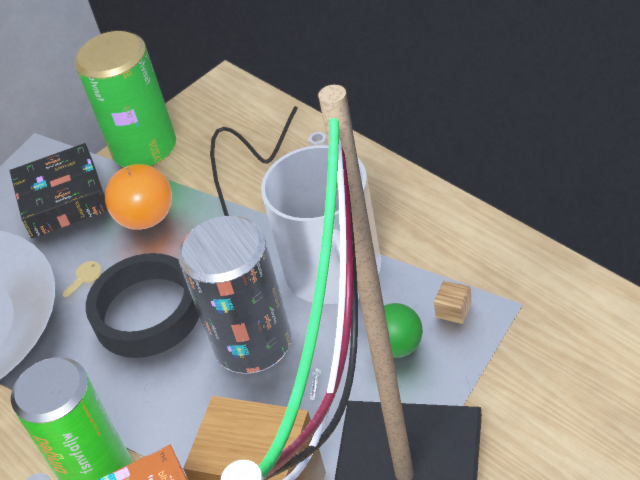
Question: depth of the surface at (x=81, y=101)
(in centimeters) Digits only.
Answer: 143.4

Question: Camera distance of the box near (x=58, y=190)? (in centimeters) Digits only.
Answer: 102.9

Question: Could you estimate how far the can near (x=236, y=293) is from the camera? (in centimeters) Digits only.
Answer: 80.9

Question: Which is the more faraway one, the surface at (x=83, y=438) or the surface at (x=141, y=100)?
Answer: surface at (x=141, y=100)

